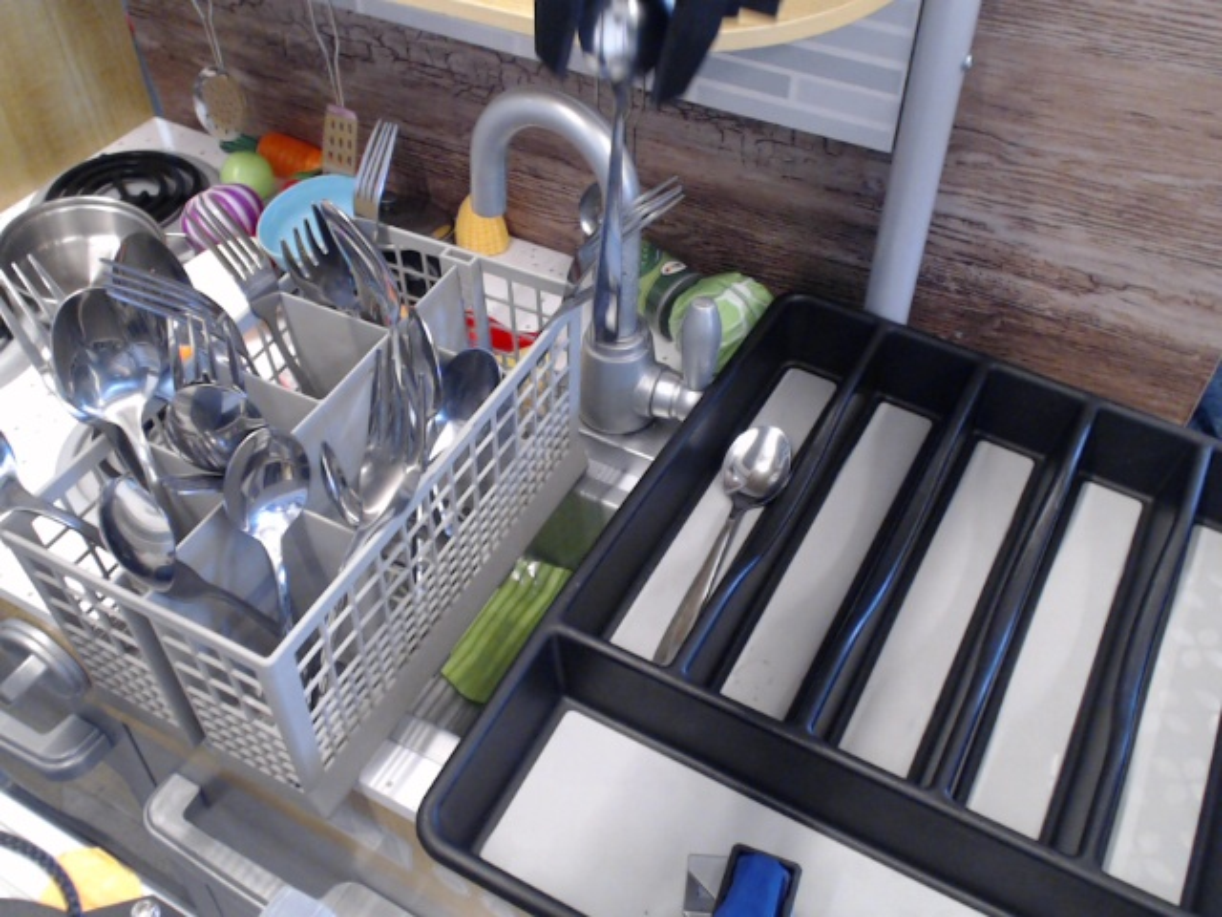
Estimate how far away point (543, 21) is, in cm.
40.5
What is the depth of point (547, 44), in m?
0.412
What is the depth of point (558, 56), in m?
0.415
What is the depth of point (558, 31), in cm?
40.7
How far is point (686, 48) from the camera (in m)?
0.405
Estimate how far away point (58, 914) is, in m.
0.260
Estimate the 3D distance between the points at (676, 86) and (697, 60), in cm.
1.4
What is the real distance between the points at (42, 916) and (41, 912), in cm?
0.1
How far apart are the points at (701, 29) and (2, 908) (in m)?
0.329
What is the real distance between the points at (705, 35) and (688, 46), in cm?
0.8
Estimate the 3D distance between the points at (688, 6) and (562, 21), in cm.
4.5
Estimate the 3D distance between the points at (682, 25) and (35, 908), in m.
0.323
